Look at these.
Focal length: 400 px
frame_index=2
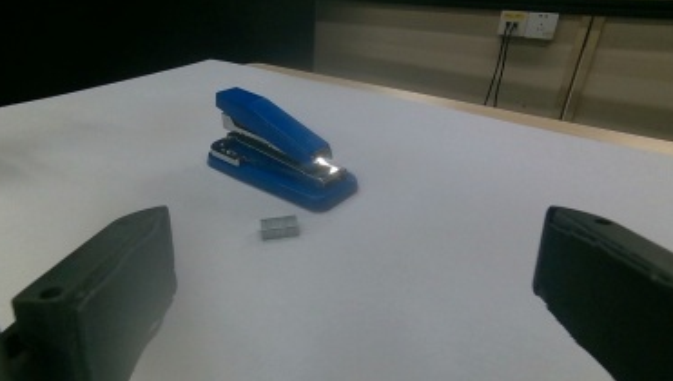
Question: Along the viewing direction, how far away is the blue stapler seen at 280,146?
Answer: 29.2 cm

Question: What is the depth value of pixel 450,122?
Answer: 42.8 cm

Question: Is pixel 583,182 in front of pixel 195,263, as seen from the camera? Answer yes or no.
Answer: no

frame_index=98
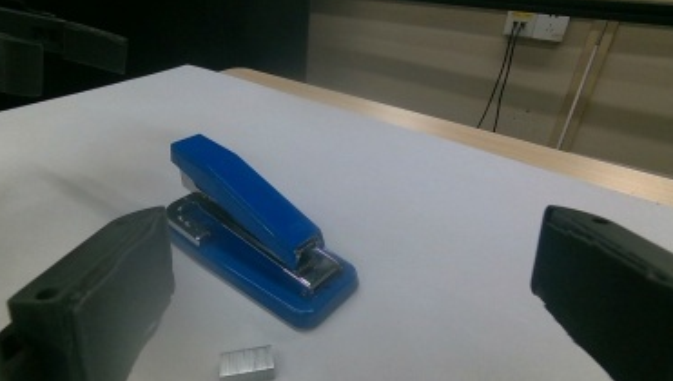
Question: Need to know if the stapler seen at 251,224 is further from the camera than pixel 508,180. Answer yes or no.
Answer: no

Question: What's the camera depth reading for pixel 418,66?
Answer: 150.9 cm

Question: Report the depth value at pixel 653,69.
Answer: 117.6 cm

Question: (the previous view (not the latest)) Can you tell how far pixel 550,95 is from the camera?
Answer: 140.5 cm

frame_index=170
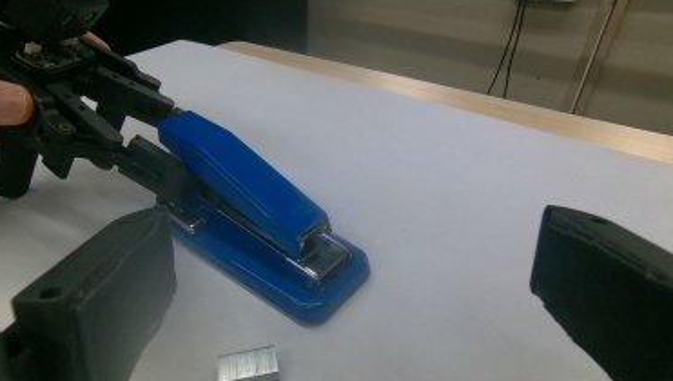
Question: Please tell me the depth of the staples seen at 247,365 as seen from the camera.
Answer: 15.4 cm

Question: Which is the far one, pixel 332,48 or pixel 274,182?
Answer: pixel 332,48

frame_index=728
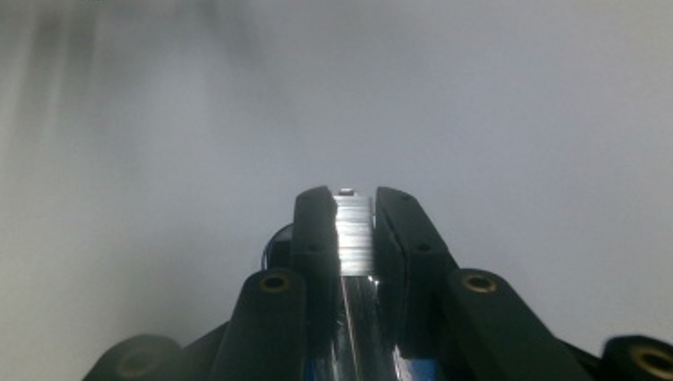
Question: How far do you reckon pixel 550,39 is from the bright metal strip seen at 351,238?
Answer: 20.8 cm

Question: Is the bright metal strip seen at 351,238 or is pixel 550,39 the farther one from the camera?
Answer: pixel 550,39

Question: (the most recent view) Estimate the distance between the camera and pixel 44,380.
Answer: 13.4 cm

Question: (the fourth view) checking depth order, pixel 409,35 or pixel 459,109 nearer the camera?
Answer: pixel 459,109

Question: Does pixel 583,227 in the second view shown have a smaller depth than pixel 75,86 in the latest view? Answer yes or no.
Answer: yes

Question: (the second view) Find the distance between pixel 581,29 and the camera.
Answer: 121.6 cm

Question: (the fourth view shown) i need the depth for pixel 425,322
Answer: 7.5 cm

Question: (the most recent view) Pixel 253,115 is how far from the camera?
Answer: 20.4 cm

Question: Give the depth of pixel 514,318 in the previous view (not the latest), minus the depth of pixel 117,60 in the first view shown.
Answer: -68.9 cm

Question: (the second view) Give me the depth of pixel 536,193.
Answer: 31.8 cm

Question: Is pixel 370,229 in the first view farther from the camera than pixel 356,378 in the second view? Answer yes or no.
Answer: yes

